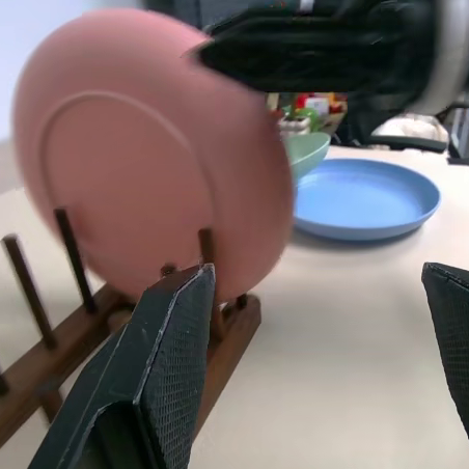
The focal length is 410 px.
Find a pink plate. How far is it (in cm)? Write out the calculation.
Pixel: (155, 152)
Edge pixels: (44, 42), (264, 275)
Apparent size = √((264 − 44)² + (275 − 42)²) = 320 px
Real size ≈ 17.7 cm
Distance from the camera = focal length × real size ÷ apparent size = 410 × 17.7 ÷ 320 = 22.7 cm
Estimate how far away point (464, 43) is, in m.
0.177
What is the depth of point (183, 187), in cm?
22.6
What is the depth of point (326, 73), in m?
0.180
